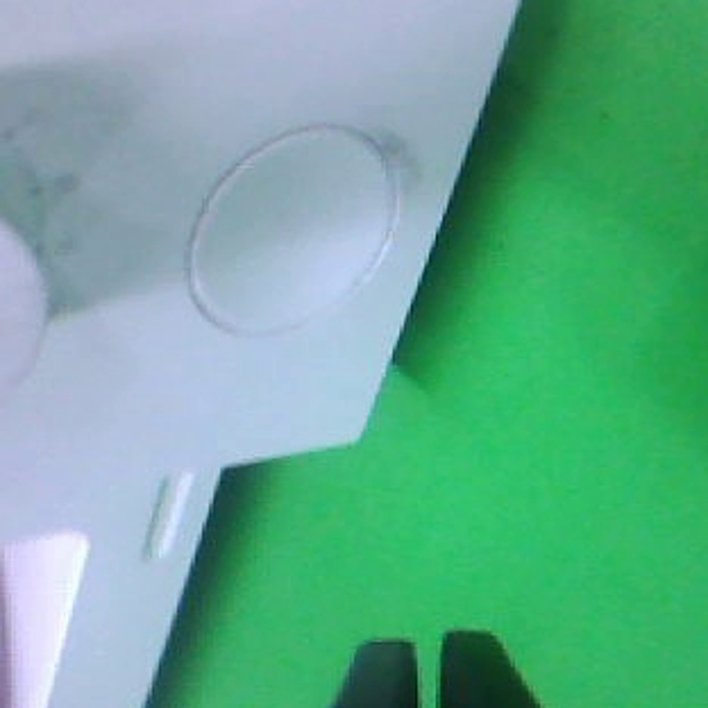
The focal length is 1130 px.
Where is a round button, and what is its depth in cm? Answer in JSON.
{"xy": [296, 228], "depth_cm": 15.7}
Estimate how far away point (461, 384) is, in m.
0.216
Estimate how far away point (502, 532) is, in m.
0.211
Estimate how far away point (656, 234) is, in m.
0.178
